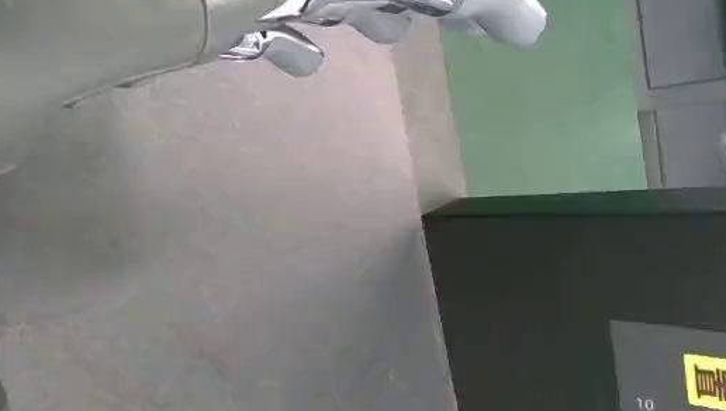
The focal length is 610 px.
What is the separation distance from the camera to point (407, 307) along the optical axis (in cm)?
28.5

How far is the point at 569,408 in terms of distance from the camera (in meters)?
0.260

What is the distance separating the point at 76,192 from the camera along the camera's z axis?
17.7 centimetres

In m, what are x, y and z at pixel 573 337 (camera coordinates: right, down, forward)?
(0.089, 0.055, 0.250)

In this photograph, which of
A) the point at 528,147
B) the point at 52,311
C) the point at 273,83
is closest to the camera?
the point at 52,311

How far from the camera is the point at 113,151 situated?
7.28 inches

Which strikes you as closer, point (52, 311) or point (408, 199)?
point (52, 311)

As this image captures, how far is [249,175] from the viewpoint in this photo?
0.222 meters

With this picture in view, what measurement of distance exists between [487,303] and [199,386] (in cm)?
13.4

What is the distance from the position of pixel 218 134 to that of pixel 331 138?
2.16 inches

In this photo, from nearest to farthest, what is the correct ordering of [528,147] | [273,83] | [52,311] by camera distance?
[52,311]
[273,83]
[528,147]

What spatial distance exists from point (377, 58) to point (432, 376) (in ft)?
0.512

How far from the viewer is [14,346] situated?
0.165 metres

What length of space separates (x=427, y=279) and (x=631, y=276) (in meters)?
0.100

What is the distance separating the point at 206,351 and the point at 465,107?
194 millimetres

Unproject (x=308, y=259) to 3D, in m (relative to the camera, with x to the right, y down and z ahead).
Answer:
(-0.021, 0.021, 0.242)

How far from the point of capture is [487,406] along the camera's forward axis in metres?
0.292

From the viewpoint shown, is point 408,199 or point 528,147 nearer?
point 408,199

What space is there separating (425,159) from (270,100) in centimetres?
9.8

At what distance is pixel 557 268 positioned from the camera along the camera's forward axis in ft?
0.813

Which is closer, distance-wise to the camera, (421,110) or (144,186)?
(144,186)

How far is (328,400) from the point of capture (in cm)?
24.8

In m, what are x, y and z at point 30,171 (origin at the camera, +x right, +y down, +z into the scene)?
(-0.090, -0.009, 0.168)
